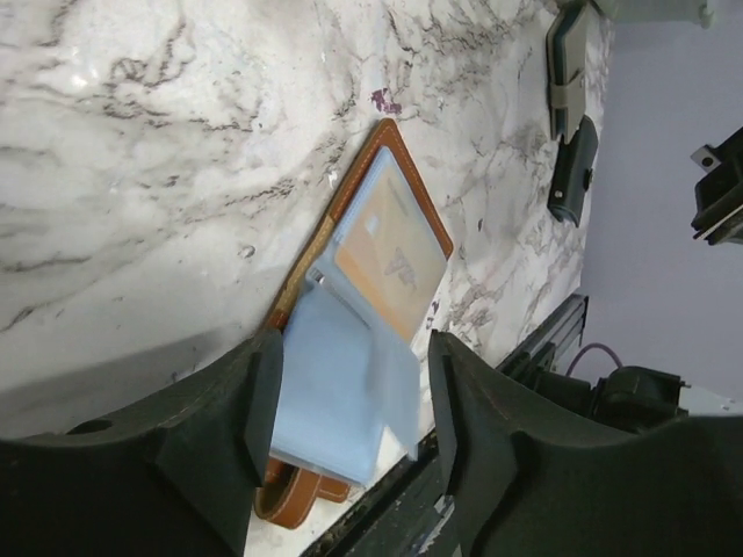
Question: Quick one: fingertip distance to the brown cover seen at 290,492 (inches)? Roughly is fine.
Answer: 3 in

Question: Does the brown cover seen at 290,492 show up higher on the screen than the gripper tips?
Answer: no

